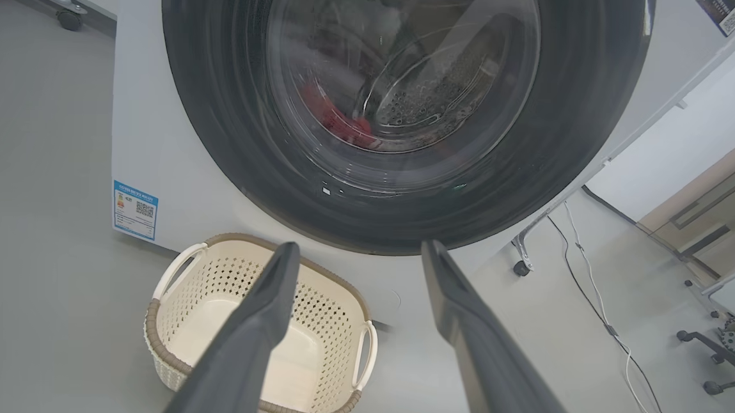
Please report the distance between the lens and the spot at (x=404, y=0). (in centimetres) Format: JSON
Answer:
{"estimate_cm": 30.4}
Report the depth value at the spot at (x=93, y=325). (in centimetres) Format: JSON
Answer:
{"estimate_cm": 38.8}
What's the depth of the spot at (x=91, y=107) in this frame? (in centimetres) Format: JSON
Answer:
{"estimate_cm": 61.5}
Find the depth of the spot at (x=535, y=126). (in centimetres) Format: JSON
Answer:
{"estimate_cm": 32.6}
